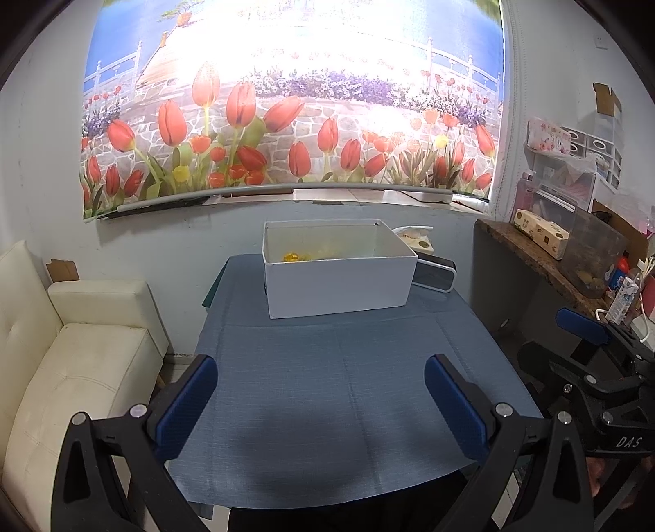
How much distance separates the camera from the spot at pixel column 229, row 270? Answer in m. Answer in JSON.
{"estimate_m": 0.61}
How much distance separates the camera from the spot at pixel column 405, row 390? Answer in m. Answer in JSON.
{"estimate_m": 0.35}
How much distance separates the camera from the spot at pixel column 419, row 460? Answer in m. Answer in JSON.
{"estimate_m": 0.25}
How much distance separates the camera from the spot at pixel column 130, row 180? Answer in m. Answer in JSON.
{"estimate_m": 0.53}
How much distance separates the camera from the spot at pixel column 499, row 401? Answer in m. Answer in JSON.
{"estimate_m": 0.31}
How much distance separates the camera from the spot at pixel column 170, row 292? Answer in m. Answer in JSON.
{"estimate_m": 0.82}
